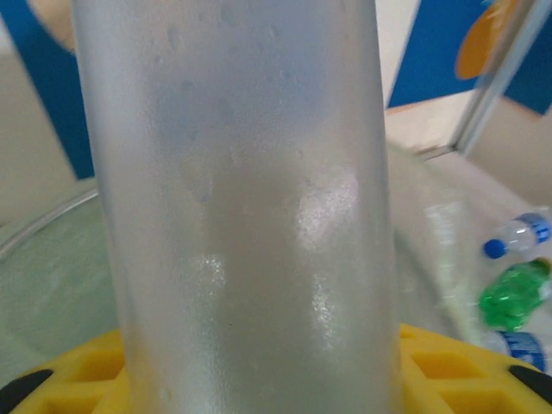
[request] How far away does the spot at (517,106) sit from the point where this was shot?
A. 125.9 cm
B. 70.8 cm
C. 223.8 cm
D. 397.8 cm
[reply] B
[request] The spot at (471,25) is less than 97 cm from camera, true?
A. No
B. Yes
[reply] B
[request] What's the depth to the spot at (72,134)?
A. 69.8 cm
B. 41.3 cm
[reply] B
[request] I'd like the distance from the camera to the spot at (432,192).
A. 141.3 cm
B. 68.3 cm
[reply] B
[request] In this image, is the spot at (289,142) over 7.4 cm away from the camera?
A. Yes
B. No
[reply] B
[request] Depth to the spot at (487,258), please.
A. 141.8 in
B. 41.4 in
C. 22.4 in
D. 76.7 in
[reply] C
